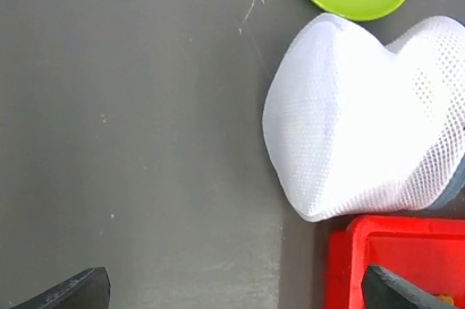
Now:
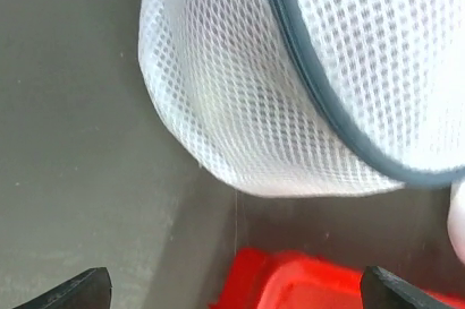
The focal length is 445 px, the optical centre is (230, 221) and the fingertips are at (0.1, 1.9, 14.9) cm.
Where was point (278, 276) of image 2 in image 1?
[358, 234]
